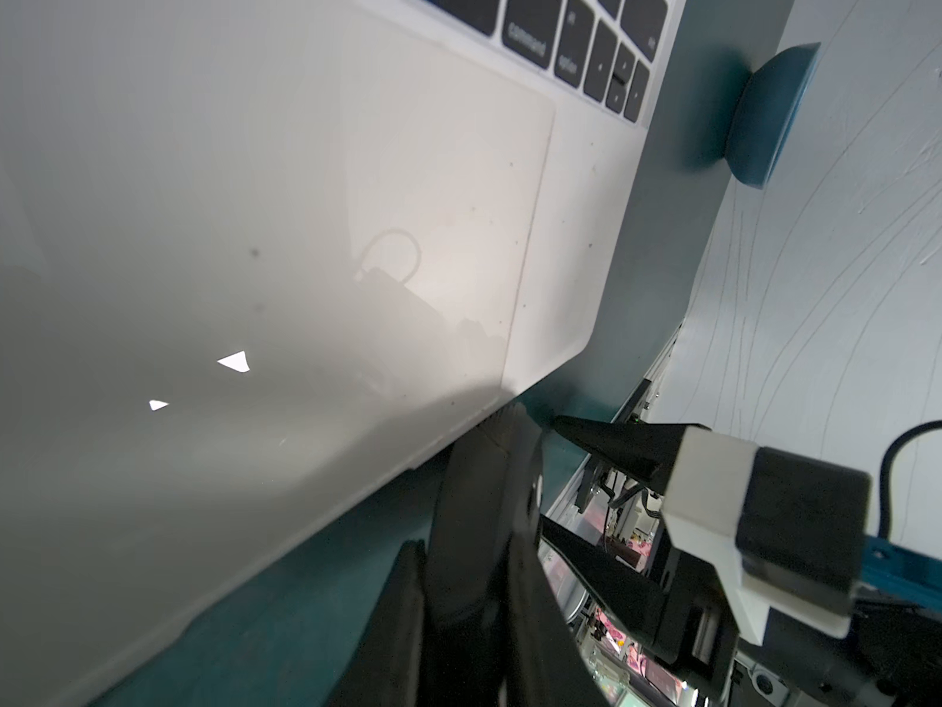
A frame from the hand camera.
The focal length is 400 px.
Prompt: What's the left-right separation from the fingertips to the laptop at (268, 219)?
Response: 28 mm to the left

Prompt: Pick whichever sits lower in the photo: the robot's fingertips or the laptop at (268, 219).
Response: the robot's fingertips

